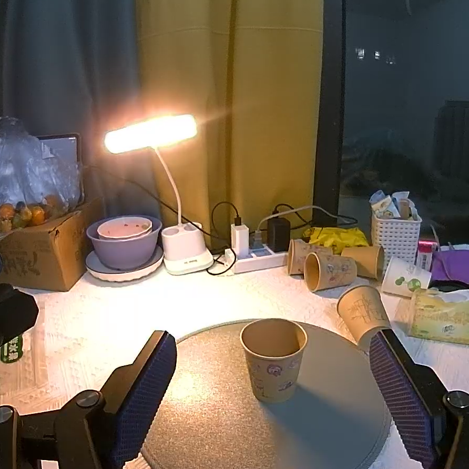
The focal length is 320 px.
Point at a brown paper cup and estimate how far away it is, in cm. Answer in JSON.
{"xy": [273, 359], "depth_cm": 30.8}
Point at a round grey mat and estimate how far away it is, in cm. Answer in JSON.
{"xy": [224, 439], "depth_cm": 29.5}
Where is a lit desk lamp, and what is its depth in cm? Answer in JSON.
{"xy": [150, 133], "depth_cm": 47.4}
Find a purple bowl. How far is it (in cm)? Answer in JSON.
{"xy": [122, 247], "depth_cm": 57.9}
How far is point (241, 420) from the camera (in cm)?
32.1
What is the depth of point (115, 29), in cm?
48.6
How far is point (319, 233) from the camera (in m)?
0.69
